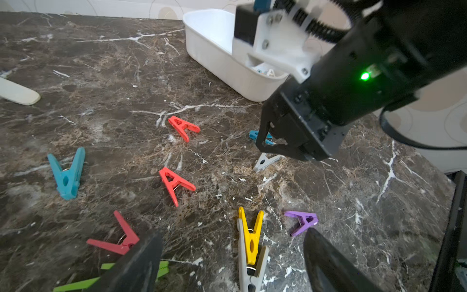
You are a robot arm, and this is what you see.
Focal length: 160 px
1. Identify whether the purple pin near column 303, row 221 is left or right of the gripper in the image.
Right.
2. How far ahead of the fingertips, along the gripper's axis, is the yellow clothespin near column 250, row 240?
Approx. 2.2 inches.
3. Give me the side offset to the yellow clothespin near column 250, row 240, measured from the fingertips.
Right by 0.8 inches.
